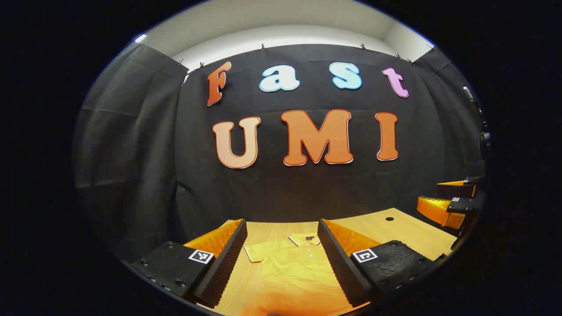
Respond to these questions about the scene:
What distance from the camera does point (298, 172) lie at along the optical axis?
720 millimetres

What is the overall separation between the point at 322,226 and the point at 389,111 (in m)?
0.835

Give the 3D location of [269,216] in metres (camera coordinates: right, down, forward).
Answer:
(-0.068, 0.368, 0.761)

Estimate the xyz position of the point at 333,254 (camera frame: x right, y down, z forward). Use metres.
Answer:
(0.043, 0.088, 0.086)

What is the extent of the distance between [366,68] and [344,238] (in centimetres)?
99.1

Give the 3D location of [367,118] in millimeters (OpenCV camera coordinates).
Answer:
(462, -261, 617)

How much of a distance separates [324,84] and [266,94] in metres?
0.330

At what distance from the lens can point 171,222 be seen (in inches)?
23.23

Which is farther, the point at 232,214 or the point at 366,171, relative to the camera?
the point at 232,214

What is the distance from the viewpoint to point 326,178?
2.317 feet

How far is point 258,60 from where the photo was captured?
2.243 ft

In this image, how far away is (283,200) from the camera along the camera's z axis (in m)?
0.744

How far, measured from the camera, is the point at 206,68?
2.387 ft

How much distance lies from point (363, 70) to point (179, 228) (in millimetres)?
1623

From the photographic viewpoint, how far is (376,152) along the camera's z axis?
0.634 m

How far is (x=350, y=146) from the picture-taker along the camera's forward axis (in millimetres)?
659

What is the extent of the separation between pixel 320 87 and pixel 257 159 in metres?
0.561

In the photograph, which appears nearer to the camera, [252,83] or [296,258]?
[296,258]

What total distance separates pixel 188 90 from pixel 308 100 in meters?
0.857

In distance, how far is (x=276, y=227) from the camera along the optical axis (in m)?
0.650

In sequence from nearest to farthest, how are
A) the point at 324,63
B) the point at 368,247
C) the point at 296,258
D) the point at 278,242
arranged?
1. the point at 368,247
2. the point at 296,258
3. the point at 278,242
4. the point at 324,63

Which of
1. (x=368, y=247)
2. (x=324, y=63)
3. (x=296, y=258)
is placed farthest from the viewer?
(x=324, y=63)

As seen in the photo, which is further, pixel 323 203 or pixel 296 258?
pixel 323 203
